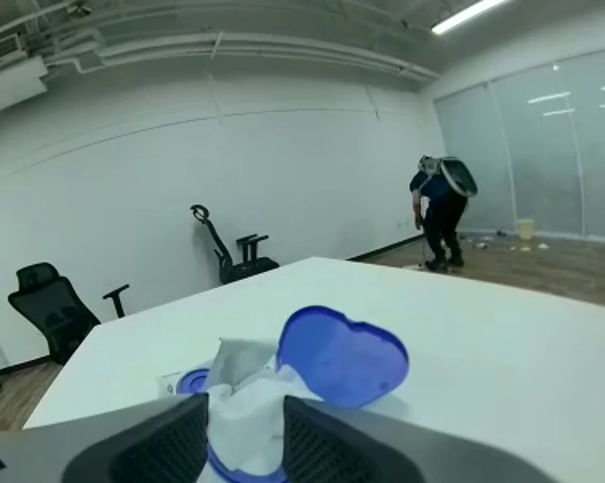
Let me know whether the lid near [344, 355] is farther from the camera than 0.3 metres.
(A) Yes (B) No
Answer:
B
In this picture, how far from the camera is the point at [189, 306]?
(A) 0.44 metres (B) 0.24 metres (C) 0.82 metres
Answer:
A
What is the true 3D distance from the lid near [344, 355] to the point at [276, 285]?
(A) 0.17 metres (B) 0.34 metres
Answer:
B
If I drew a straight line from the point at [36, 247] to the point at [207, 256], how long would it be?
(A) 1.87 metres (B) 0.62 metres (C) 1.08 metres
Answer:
A
